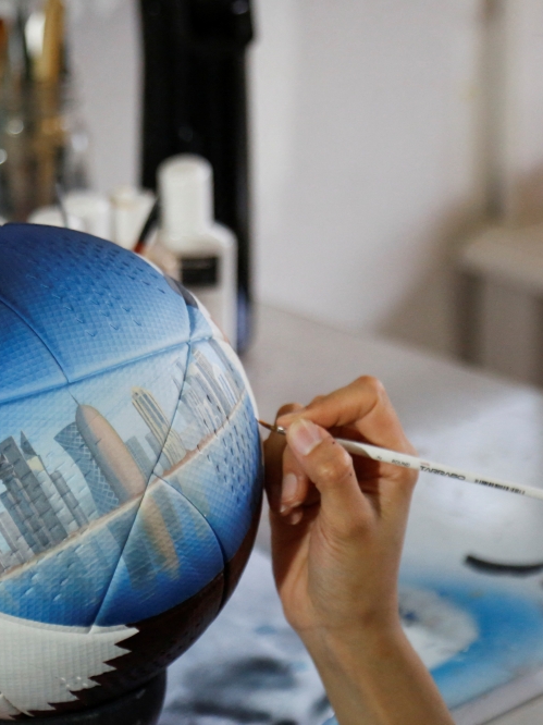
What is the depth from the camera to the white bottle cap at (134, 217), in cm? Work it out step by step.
Edge pixels: (130, 186), (130, 249)
True size across the view ≈ 5.9 cm
Apparent size = 249 - 186 = 63 px
Focal length ≈ 1190 px
Distance = focal length × true size / apparent size = 1190 × 5.9 / 63 = 111.4 cm
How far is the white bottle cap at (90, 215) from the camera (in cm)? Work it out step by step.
Edge pixels: (65, 209), (111, 209)
True size across the view ≈ 4.2 cm
Apparent size = 111 - 65 = 46 px
Distance = focal length × true size / apparent size = 1190 × 4.2 / 46 = 108.7 cm
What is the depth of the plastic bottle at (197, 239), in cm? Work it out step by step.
Edge pixels: (169, 158), (234, 346)
True size across the view ≈ 19.2 cm
Apparent size = √((234 - 169)² + (346 - 158)²) = 199 px
Distance = focal length × true size / apparent size = 1190 × 19.2 / 199 = 114.8 cm
